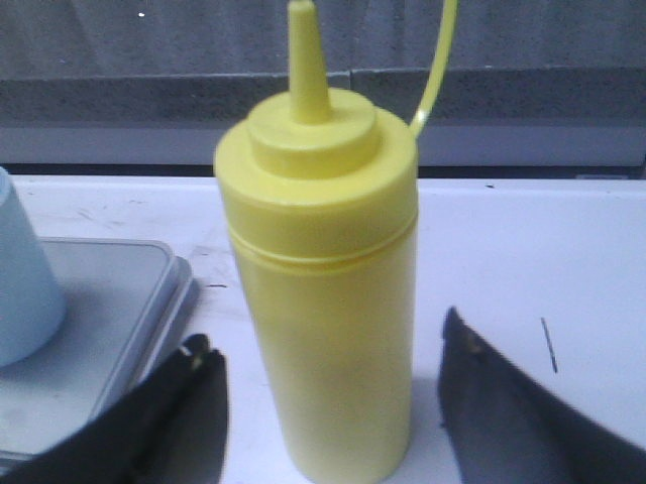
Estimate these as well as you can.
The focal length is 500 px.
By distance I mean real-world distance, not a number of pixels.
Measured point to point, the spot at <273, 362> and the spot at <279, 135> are 7.6 cm apart.
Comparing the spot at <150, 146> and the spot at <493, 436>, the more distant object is the spot at <150, 146>.
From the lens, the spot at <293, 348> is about 15.0 cm away.
